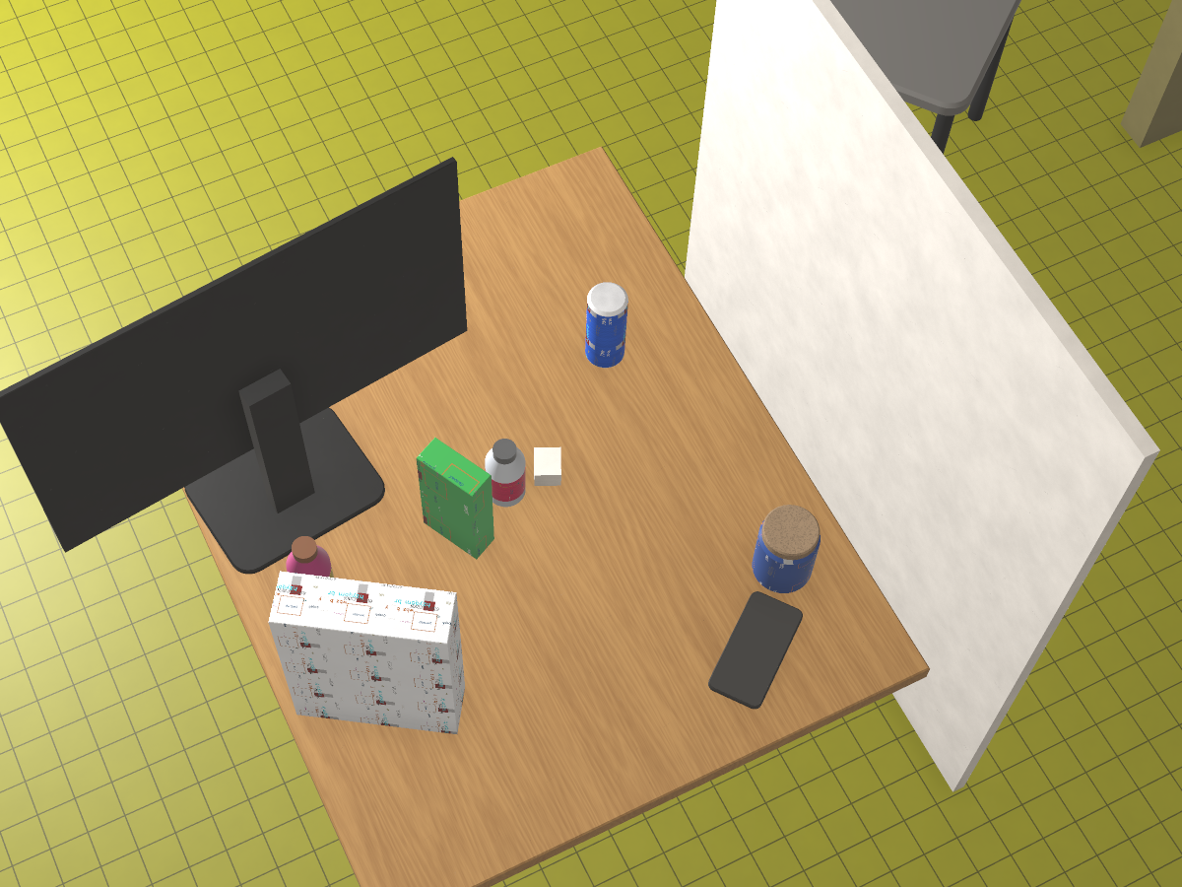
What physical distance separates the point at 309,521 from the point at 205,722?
0.712 metres

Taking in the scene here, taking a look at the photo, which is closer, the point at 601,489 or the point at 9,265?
the point at 601,489

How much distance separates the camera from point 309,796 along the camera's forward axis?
115.37 inches

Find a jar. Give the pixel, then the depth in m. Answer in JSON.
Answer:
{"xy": [786, 549], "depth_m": 2.298}

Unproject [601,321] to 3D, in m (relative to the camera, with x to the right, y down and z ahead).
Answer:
(0.013, -0.157, 2.445)

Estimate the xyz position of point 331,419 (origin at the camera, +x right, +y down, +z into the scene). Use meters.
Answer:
(-0.341, -0.032, 2.486)

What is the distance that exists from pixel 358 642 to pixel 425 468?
11.27 inches

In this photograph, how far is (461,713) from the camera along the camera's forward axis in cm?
230.1

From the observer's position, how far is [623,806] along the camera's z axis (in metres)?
2.247

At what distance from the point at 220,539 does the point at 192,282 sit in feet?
3.624

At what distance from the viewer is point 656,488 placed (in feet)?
8.065

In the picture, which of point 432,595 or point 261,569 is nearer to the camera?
point 432,595

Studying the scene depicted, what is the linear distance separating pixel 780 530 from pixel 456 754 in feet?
1.562

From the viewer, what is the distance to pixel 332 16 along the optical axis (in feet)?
12.159

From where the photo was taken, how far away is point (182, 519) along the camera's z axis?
3.160m

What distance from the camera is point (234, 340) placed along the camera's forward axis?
2.111m

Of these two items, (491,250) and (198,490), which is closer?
(198,490)

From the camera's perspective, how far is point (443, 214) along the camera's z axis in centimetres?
216.7

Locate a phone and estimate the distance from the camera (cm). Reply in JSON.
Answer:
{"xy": [755, 649], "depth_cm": 234.1}
